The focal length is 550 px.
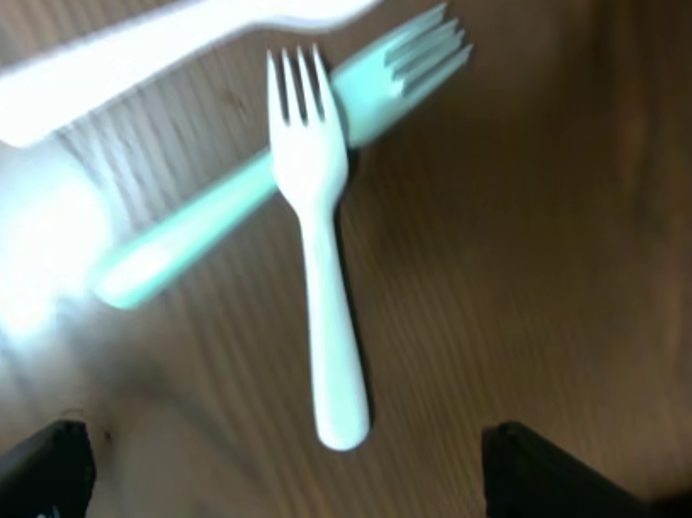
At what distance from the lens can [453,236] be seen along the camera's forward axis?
22.2 cm

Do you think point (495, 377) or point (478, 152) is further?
point (495, 377)

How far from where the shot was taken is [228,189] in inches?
8.03

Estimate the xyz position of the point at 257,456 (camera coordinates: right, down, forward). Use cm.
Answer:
(-4.0, 8.8, 24.4)

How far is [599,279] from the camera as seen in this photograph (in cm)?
23.4

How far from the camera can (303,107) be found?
0.653 ft

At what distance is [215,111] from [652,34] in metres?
0.16

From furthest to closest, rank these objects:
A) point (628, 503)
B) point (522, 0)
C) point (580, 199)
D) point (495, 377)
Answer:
point (495, 377) > point (580, 199) > point (522, 0) > point (628, 503)

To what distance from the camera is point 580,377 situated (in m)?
0.25

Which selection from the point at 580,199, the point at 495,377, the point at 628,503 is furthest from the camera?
the point at 495,377

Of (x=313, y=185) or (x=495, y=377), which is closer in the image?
(x=313, y=185)

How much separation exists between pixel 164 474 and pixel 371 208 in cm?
15.2

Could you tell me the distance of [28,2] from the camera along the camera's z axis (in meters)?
0.18

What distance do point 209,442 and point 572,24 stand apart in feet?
0.72

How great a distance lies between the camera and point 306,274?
21.8 centimetres

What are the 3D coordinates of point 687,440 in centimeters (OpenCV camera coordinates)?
(15.0, 8.0, 26.3)

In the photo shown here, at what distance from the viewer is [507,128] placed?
0.21 meters

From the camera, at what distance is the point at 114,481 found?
0.24 metres

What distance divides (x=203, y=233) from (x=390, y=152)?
0.253ft

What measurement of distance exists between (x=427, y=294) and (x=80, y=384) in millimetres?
151

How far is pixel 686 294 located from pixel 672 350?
0.03 metres

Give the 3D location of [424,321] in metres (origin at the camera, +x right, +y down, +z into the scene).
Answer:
(0.031, 0.026, 0.232)

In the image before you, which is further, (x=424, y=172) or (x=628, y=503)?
(x=424, y=172)
